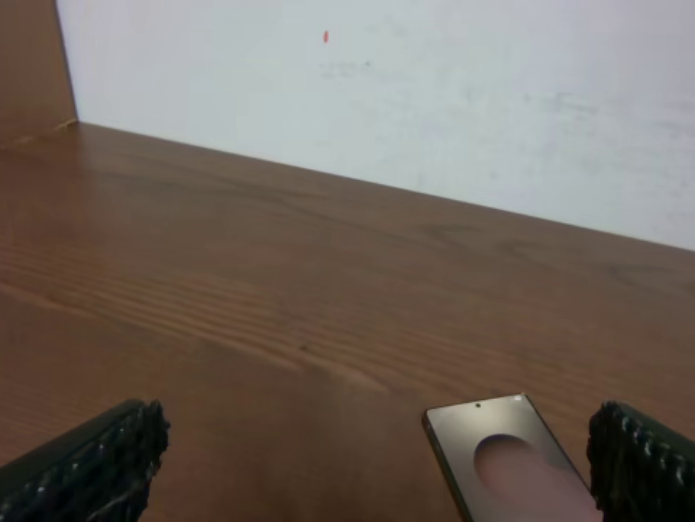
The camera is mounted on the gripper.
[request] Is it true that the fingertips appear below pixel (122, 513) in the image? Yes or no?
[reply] No.
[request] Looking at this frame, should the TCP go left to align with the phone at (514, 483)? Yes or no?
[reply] no
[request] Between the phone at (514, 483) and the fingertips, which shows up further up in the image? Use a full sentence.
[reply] In the image, the fingertips appear further up.
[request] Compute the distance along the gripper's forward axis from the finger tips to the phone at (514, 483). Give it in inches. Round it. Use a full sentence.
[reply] The forward offset of the phone at (514, 483) from the gripper's fingertips along the approach axis is 4 in.
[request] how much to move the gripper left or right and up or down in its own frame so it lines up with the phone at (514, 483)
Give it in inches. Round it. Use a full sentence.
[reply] To center the phone at (514, 483) on the tool axis, the gripper moves 3 in to the right and 6 in down.
